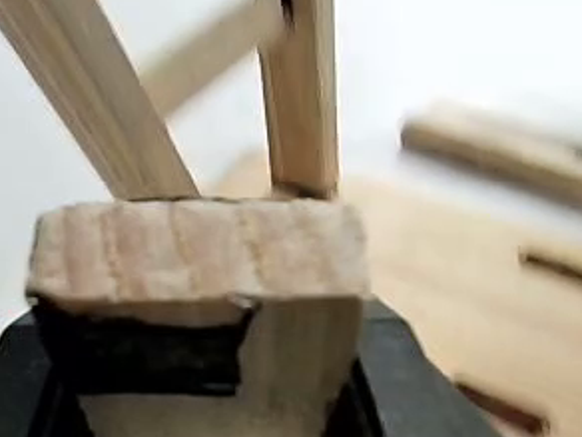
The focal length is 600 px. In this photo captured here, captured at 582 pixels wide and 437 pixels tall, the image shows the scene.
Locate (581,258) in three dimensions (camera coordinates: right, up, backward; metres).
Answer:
(0.134, -0.020, -0.312)

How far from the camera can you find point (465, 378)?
26.0cm

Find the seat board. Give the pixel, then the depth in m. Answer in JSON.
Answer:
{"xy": [531, 332], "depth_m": 0.278}

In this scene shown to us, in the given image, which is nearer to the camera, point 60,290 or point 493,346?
point 60,290

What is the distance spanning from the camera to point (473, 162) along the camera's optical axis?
389mm

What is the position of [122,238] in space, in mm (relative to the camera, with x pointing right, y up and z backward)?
(-16, -2, -57)

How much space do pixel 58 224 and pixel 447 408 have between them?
0.147ft

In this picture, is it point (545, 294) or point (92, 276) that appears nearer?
point (92, 276)

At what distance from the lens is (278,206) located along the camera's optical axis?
0.061 meters

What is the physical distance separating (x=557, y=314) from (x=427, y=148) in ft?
0.483

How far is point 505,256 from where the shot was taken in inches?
12.31

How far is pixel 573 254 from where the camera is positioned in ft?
1.031

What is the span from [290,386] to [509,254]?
269mm

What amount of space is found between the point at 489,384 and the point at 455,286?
5.3 cm

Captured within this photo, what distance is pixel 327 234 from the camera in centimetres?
6.0

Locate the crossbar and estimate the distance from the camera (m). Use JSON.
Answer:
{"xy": [202, 264], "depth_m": 0.057}

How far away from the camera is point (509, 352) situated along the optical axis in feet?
0.888

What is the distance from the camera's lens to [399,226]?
1.083ft
